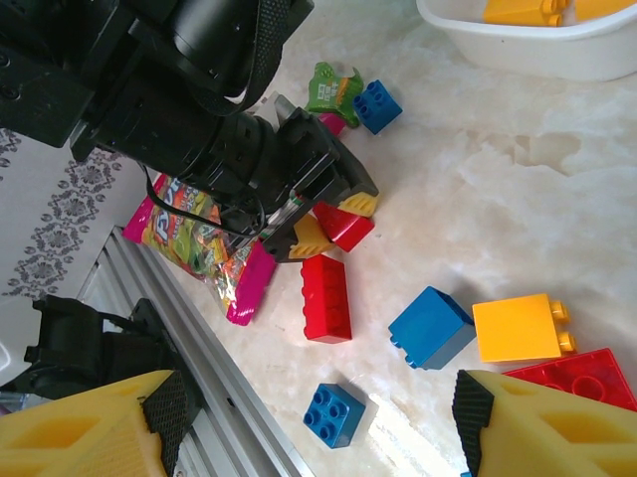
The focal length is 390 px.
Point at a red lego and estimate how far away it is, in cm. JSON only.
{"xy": [325, 310], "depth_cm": 28.7}
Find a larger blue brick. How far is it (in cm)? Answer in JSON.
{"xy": [376, 108], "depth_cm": 33.0}
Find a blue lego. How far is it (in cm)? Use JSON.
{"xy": [434, 328], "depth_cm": 22.9}
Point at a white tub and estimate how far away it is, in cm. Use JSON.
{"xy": [595, 50], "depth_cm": 20.3}
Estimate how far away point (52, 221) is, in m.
0.609
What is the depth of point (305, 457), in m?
0.295
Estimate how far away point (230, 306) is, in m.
0.367
